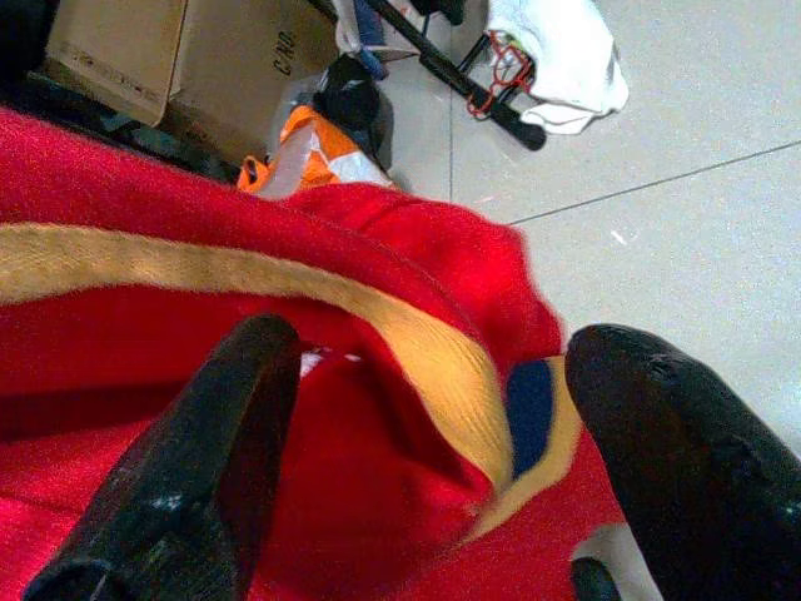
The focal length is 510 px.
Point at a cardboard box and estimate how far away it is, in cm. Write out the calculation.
Position in the image: (202, 69)
Opposite edges: (58, 81), (294, 81)
Apparent size = 294 − 58 = 236 px
Physical size ≈ 44.9 cm
Depth = focal length × physical size / apparent size = 510 × 44.9 / 236 = 97.0 cm
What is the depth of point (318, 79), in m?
1.13
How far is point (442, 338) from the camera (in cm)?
10.7
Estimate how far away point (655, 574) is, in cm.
7.5
